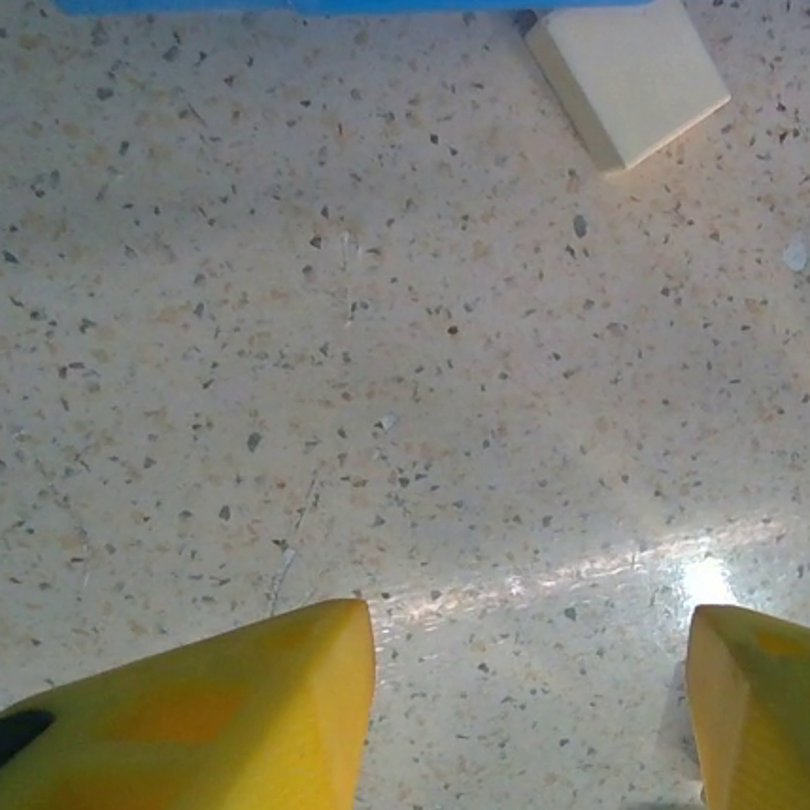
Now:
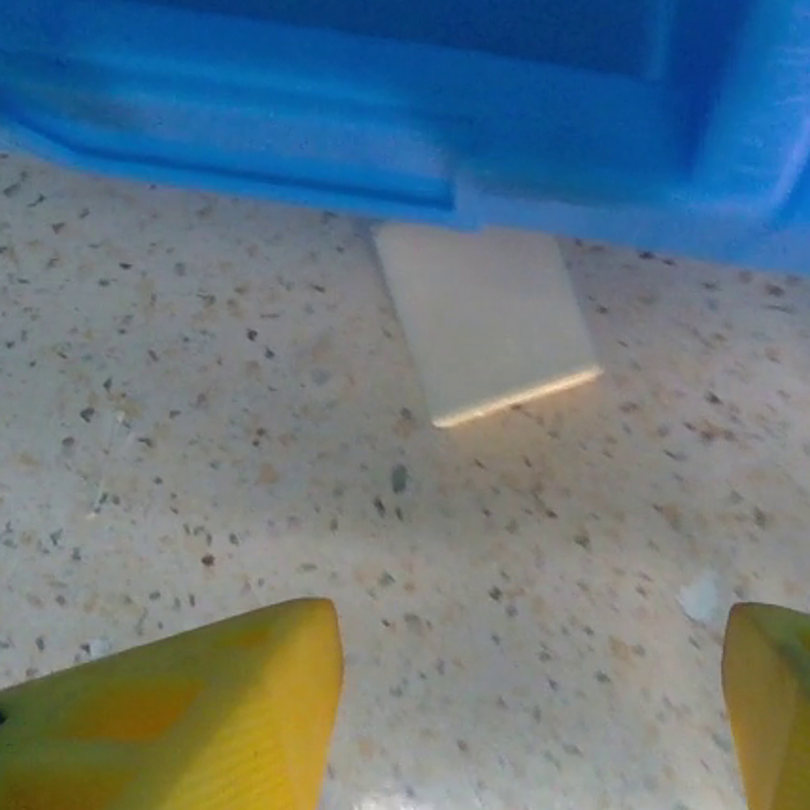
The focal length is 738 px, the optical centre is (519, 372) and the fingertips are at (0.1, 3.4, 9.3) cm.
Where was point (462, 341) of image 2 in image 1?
[631, 99]
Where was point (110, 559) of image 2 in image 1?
[375, 353]
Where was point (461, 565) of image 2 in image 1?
[638, 277]
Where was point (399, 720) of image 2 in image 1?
[621, 399]
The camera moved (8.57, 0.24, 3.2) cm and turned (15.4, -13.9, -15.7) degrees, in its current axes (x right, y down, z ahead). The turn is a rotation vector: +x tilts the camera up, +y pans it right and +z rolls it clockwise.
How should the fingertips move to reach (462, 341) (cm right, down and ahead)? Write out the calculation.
In image 1: (631, 99)
Lens distortion: small
Corrected for the turn = (631, 99) rotated by (-15.4, 13.9, 15.7) degrees = (858, 360)
Disparity in x = 858 − 462 = 396 px
Pixels from centre = 858 − 519 = 339 px
Depth = (focal length × move right − pixels from centre × move ahead) ÷ disparity = (738 × 8.57 − 339 × 3.2) ÷ 396 = (6324.66 − 1084.8) ÷ 396 = 5239.86 ÷ 396 = 13.2 cm
Right of the camera = (x − centre x) × depth ÷ focal length = (462 − 519) × 13.2 ÷ 738 = -1.0 cm
Down from the camera = (y − centre y) × depth ÷ focal length = (341 − 372) × 13.2 ÷ 738 = -0.6 cm
From the fingertips = (right, down, depth) − fingertips = (-1.0, -0.6, 13.2) − (0.1, 3.4, 9.3) = (-1.1, -4.0, 3.9) cm
Is that point where the fingertips would close? no
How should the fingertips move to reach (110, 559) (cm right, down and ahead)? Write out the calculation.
In image 1: (375, 353)
Lens distortion: small
Corrected for the turn = (375, 353) rotated by (-15.4, 13.9, 15.7) degrees = (536, 538)
Disparity in x = 536 − 110 = 426 px
Pixels from centre = 536 − 519 = 17 px
Depth = (focal length × move right − pixels from centre × move ahead) ÷ disparity = (738 × 8.57 − 17 × 3.2) ÷ 426 = (6324.66 − 54.4) ÷ 426 = 6270.26 ÷ 426 = 14.7 cm
Right of the camera = (x − centre x) × depth ÷ focal length = (110 − 519) × 14.7 ÷ 738 = -8.1 cm
Down from the camera = (y − centre y) × depth ÷ focal length = (559 − 372) × 14.7 ÷ 738 = 3.7 cm
From the fingertips = (right, down, depth) − fingertips = (-8.1, 3.7, 14.7) − (0.1, 3.4, 9.3) = (-8.2, 0.3, 5.4) cm
Is that point where the fingertips would close? no
